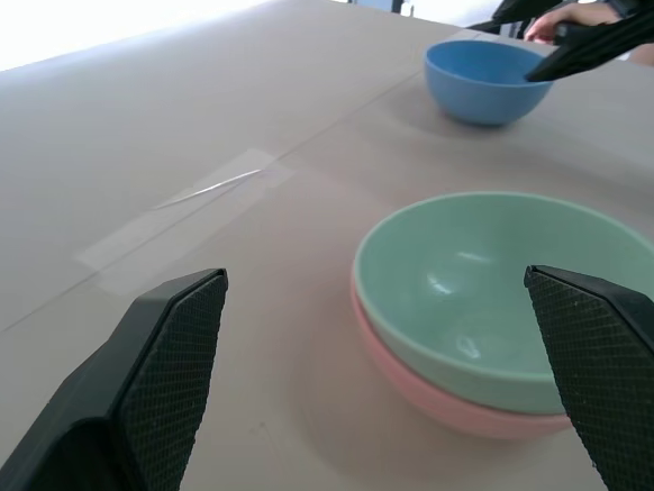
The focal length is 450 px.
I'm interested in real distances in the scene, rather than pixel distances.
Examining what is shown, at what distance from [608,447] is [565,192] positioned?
34.0 cm

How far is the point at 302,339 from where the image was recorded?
251 millimetres

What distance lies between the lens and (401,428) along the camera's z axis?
21.0 centimetres

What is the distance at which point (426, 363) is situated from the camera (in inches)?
6.80

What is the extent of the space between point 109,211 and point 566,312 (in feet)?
1.13

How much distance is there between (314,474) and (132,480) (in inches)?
6.06

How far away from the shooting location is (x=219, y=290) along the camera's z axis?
99mm

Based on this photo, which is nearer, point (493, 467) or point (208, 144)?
point (493, 467)

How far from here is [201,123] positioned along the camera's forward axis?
0.47m

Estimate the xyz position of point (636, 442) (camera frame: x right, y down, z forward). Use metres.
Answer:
(0.046, 0.029, 0.065)

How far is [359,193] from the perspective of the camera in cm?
36.5

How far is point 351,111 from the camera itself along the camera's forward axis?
0.49 metres

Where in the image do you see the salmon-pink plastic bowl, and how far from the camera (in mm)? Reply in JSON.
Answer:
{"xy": [450, 405], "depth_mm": 181}

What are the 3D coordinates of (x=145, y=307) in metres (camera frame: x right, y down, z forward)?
(-0.031, 0.011, 0.076)

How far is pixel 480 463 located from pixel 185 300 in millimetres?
171

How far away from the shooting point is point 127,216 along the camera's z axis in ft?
1.13

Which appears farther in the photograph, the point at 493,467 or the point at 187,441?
the point at 493,467

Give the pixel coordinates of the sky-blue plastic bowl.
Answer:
[484,80]
